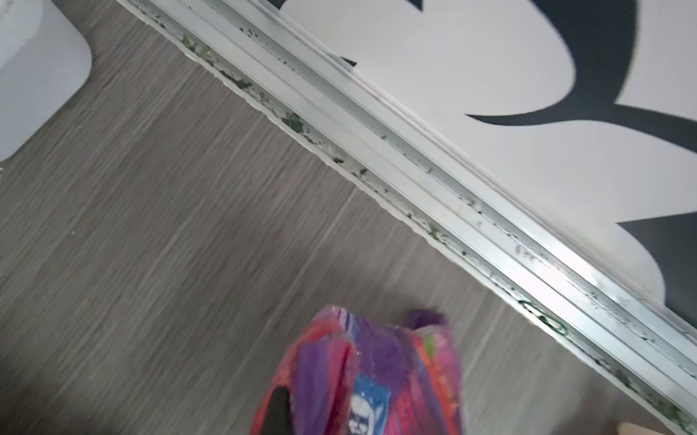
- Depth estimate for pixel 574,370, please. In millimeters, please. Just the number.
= 195
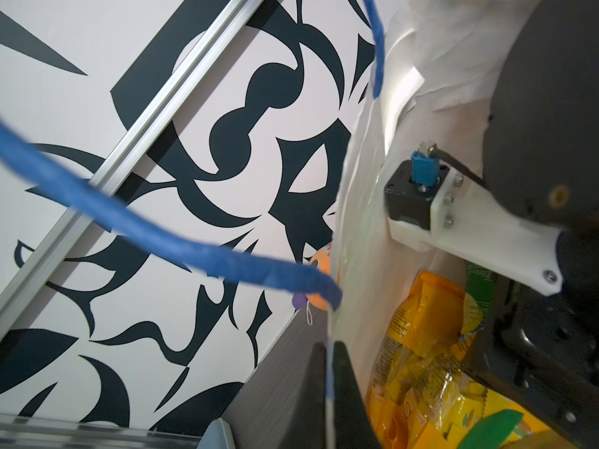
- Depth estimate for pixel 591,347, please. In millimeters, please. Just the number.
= 102
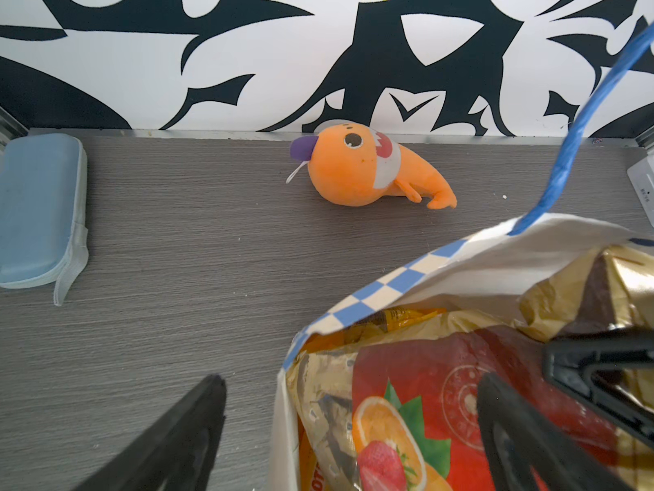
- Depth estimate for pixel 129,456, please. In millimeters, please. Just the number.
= 67
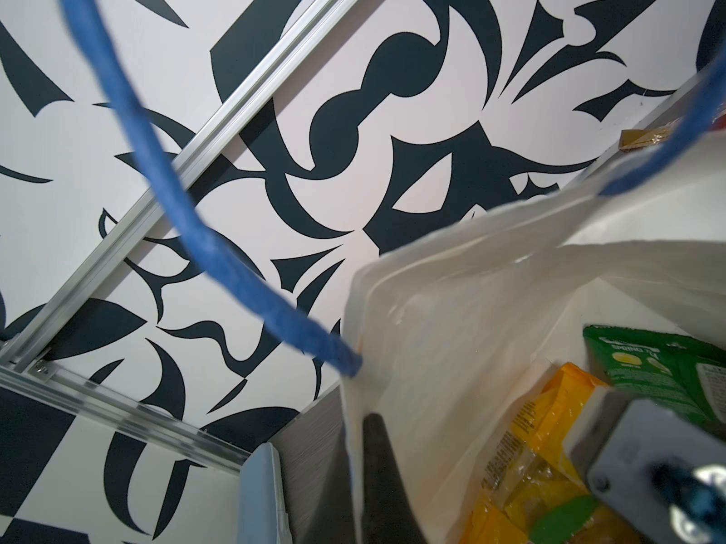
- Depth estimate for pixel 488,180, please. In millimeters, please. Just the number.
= 480
